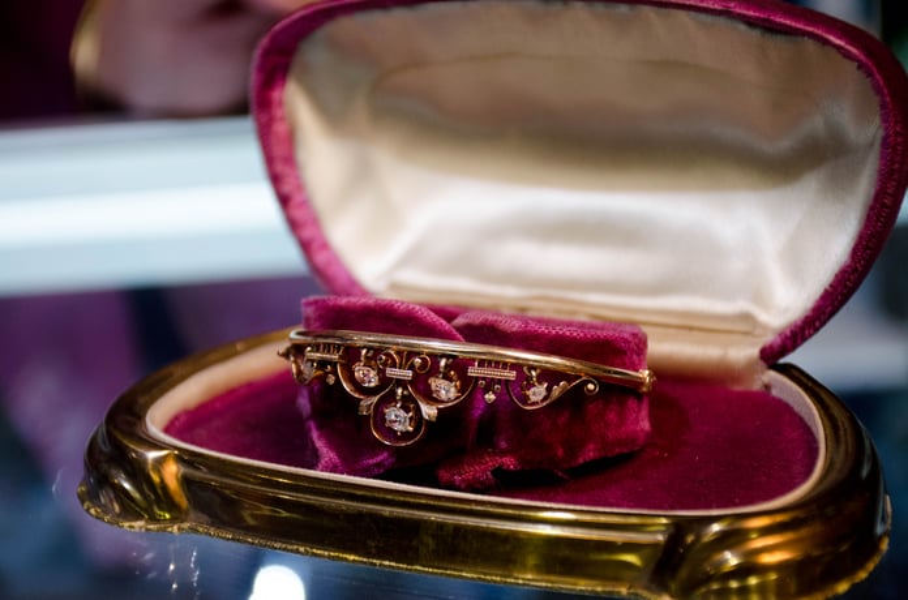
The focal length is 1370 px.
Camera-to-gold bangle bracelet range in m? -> The gold bangle bracelet sits about 0.229 m away.
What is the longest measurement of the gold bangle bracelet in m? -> I make the gold bangle bracelet about 0.061 m.
